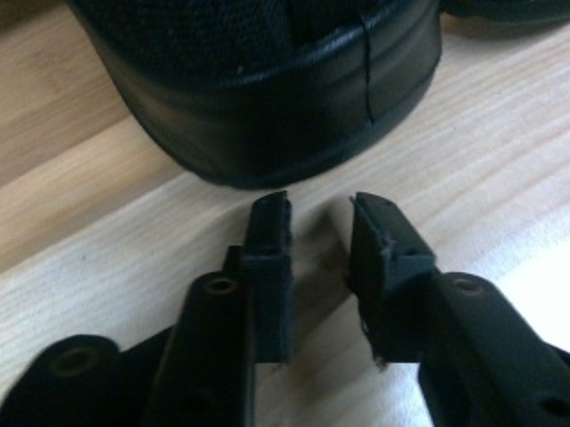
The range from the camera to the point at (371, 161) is 119 millimetres.
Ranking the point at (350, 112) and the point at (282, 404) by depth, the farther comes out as the point at (282, 404).
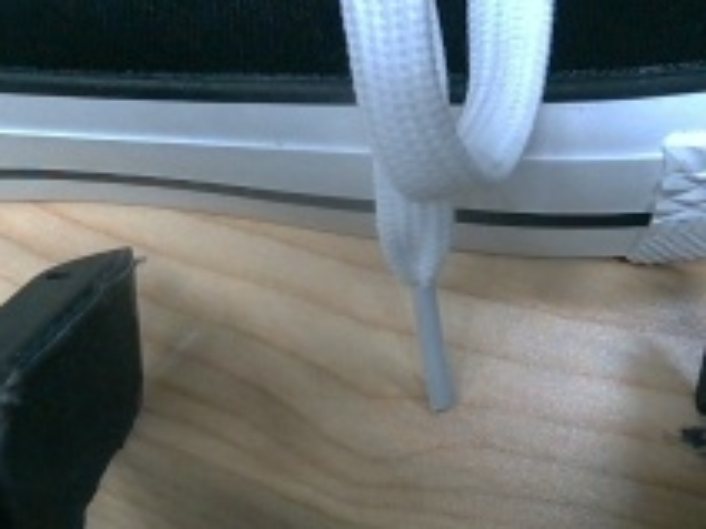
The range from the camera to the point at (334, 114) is 90 millimetres.
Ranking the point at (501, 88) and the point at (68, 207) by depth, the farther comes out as the point at (68, 207).
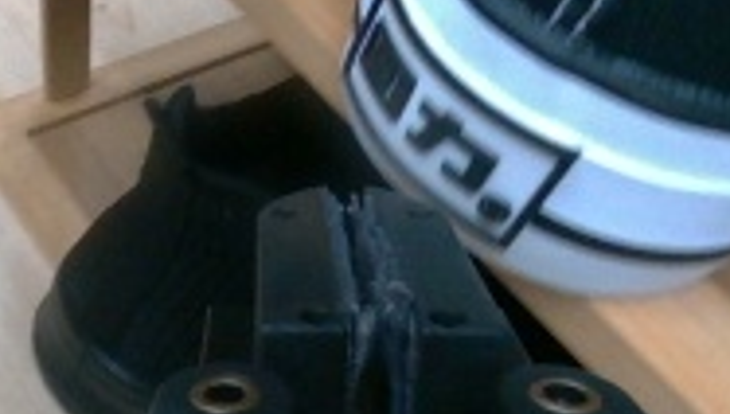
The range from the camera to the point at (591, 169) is 103 millimetres.
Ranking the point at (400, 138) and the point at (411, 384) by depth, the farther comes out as the point at (400, 138).
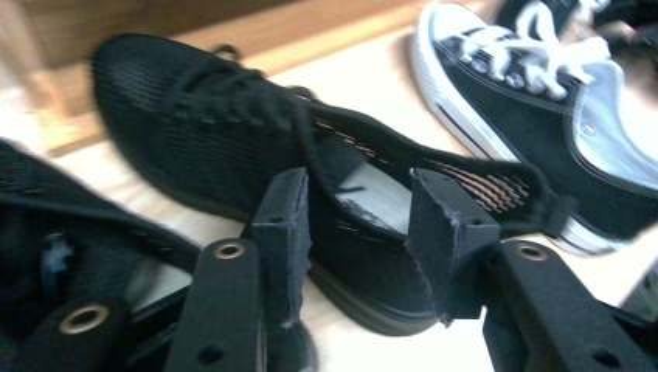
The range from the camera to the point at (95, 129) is 235 millimetres.
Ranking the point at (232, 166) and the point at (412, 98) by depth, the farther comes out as the point at (412, 98).
